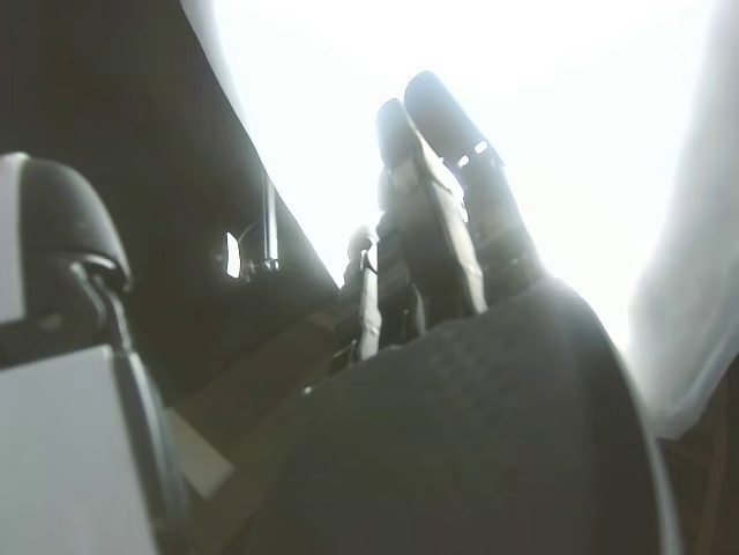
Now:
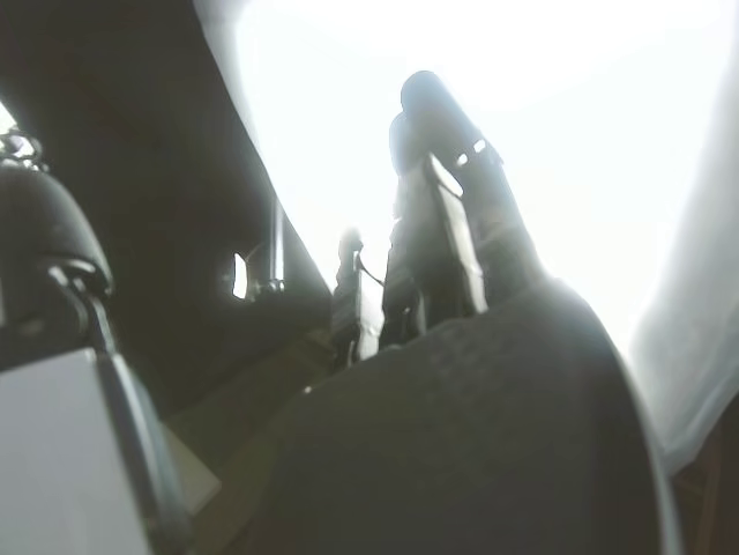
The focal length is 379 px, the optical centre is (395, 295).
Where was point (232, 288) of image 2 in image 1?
[226, 267]
